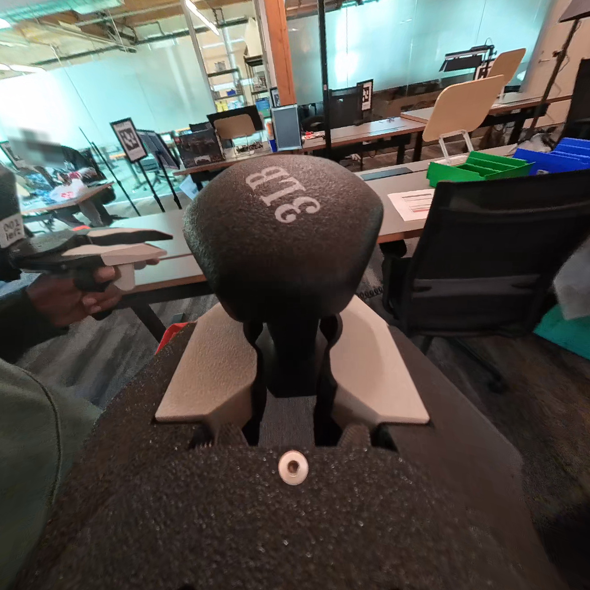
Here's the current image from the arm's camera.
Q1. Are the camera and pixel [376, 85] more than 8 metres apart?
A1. no

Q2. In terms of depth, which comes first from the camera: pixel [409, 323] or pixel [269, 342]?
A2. pixel [269, 342]

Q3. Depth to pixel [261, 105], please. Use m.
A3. approximately 4.11 metres

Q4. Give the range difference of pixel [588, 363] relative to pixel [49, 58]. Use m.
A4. approximately -2.27 metres

